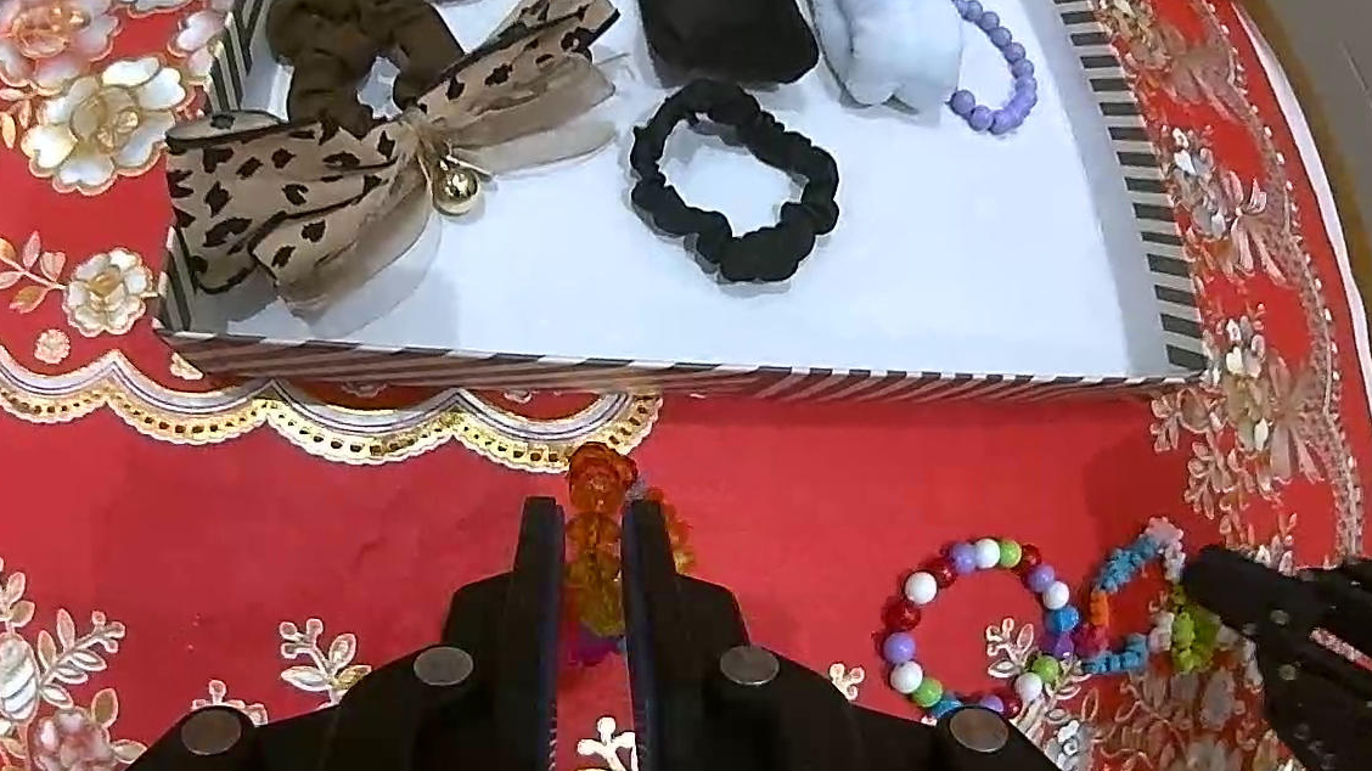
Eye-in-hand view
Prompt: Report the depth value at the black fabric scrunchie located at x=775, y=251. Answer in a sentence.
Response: It's 0.214 m away.

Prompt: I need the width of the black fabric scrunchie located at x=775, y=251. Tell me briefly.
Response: 0.062 m wide.

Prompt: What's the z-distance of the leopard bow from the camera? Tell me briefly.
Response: 0.183 m.

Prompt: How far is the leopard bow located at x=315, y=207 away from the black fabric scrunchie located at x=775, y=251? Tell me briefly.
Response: About 0.129 m.

